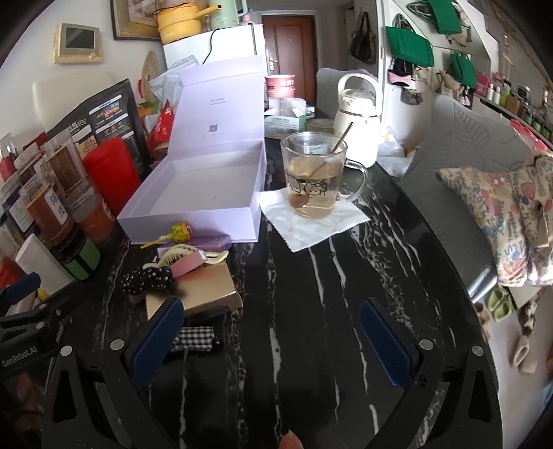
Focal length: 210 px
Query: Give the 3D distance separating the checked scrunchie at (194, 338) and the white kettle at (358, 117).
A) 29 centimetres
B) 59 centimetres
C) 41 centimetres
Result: C) 41 centimetres
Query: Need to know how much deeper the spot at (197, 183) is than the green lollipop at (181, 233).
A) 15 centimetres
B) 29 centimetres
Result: A) 15 centimetres
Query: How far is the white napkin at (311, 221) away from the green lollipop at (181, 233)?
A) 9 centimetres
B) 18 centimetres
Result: B) 18 centimetres
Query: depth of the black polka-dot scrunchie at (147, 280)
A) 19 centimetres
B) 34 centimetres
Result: A) 19 centimetres
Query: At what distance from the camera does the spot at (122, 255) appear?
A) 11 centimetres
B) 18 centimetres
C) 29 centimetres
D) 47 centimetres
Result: C) 29 centimetres
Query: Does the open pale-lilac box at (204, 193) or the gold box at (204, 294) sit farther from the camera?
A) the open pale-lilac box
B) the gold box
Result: A) the open pale-lilac box
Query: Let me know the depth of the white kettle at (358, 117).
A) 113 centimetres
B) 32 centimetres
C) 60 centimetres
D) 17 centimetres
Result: B) 32 centimetres
